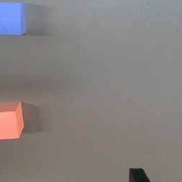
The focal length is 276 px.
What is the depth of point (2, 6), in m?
0.501
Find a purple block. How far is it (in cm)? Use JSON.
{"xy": [7, 18], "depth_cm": 50.6}
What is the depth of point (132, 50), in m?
0.575
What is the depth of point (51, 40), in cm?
57.4
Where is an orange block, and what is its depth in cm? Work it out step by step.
Position in the image: (5, 121)
Edge pixels: (4, 102), (6, 140)
Size in pixels = sqrt((6 - 4)**2 + (140 - 102)**2) = 38 px
Physical size ~ 8.1 cm
Depth = focal length * physical size / size in pixels = 276 * 8.1 / 38 = 58.8 cm
